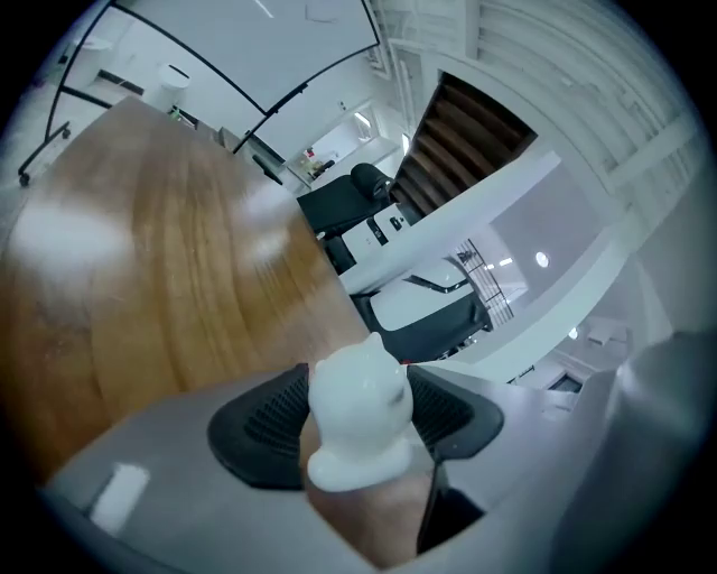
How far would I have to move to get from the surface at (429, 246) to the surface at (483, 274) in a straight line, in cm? ~516.9 cm
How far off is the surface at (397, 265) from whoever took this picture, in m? ~1.280 m
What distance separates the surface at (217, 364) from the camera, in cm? ~11.7 cm
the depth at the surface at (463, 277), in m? ~1.173 m
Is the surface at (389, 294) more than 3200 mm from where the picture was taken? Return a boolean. False
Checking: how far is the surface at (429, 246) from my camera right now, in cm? ~119.5 cm
